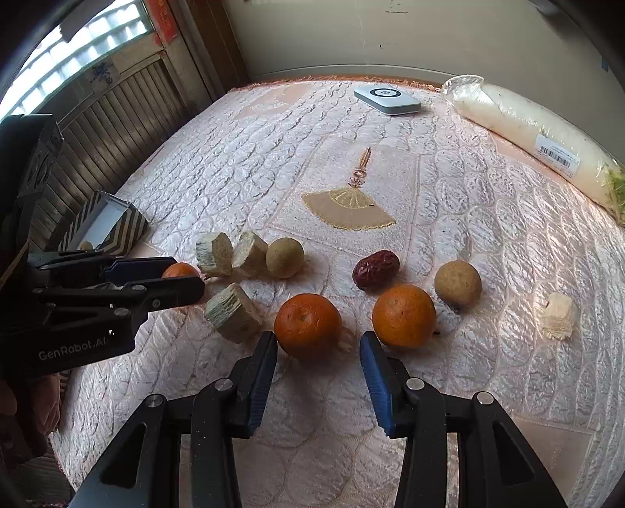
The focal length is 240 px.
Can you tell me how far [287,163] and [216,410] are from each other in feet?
0.71

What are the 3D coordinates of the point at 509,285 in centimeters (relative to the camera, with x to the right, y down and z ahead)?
(12.9, 0.5, 12.1)

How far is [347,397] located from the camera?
11.3 cm

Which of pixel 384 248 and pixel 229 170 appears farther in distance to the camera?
pixel 229 170

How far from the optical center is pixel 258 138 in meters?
0.26

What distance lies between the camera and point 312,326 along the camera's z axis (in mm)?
109

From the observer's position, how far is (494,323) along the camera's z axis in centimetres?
11.3

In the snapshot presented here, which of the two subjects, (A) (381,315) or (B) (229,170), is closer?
(A) (381,315)

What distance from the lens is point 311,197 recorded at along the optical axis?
0.19m

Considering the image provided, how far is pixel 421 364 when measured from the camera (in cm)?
11.4

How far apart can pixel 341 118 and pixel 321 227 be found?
18.0 cm

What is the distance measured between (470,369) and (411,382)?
61 millimetres

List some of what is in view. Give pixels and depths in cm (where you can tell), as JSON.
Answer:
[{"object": "wrapped white radish", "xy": [527, 133]}, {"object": "red date", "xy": [376, 269], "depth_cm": 13.0}, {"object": "small pale chunk", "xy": [559, 315]}]

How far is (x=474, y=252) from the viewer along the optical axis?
0.449ft

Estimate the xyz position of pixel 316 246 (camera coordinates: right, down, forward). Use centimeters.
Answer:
(0.1, -2.1, 16.2)

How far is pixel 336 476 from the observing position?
0.09 meters

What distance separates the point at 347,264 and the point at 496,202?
0.466 ft

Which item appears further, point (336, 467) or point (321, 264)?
point (321, 264)
